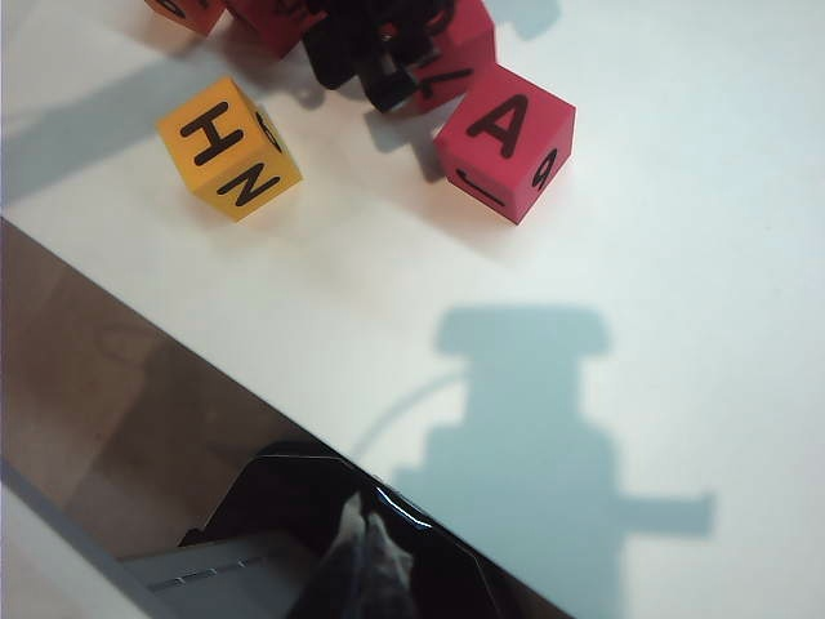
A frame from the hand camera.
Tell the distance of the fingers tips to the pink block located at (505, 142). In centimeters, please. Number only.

22.8

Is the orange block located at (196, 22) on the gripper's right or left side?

left

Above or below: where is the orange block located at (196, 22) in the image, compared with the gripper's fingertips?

above

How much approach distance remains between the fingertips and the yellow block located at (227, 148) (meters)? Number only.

0.249

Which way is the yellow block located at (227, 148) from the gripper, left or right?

left

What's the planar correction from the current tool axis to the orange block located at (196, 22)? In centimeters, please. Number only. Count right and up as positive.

-14.3, 4.0

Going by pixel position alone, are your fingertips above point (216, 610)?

yes

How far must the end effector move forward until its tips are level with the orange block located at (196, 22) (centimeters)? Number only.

35.7

